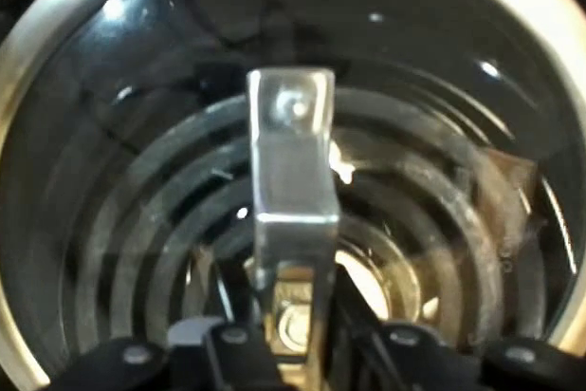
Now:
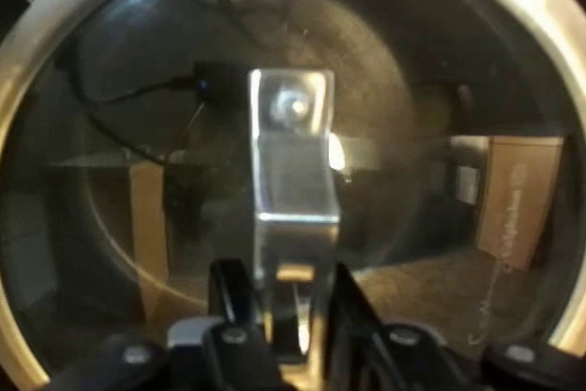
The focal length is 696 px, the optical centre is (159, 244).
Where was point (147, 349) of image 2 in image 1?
on the gripper
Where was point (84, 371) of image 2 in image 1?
on the gripper
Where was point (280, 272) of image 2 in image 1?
moved
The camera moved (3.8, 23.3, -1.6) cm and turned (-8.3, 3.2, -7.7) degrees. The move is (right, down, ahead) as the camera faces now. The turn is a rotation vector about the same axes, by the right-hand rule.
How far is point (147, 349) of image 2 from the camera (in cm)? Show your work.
Match in image 1: it moves with the camera, so can't triangulate
Estimated depth: about 12.1 cm
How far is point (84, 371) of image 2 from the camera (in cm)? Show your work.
Match in image 1: it moves with the camera, so can't triangulate
Estimated depth: about 11.6 cm
